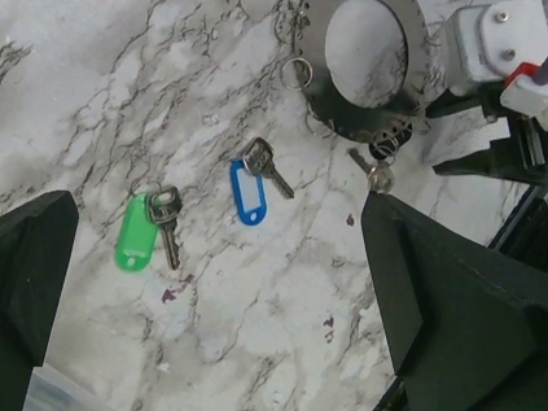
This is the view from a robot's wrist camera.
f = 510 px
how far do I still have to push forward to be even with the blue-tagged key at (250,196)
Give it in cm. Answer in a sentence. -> For the fingertips to be even with the blue-tagged key at (250,196), the arm must advance 11.3 cm.
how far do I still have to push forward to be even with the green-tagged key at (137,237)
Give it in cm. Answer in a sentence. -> For the fingertips to be even with the green-tagged key at (137,237), the arm must advance 7.2 cm.
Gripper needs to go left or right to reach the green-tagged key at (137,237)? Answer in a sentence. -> To center on the green-tagged key at (137,237), the arm must translate left.
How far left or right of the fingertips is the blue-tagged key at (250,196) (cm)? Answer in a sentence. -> The horizontal offset in the image from the tool tip to the blue-tagged key at (250,196) is 1.3 cm right.
